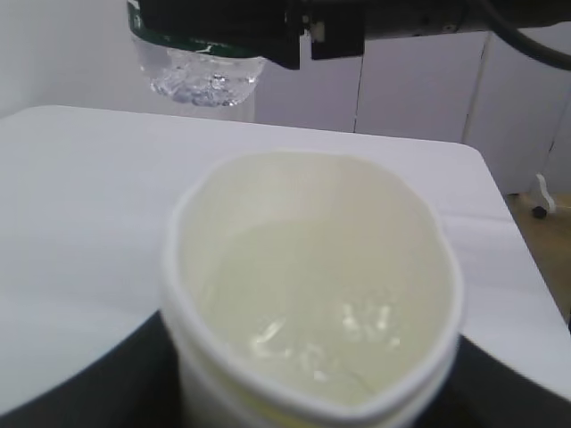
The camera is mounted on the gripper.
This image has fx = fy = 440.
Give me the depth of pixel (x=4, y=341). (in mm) Around 249 millimeters.
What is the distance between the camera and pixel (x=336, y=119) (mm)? Around 1513 millimeters.
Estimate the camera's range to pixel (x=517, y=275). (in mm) Around 317 millimeters.
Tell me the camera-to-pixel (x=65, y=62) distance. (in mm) Around 625 millimeters.
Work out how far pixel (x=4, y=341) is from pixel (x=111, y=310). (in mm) Around 57 millimeters.
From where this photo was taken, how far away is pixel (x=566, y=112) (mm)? Around 1542 millimeters.
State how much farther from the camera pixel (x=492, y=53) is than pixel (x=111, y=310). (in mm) Around 1155 millimeters.
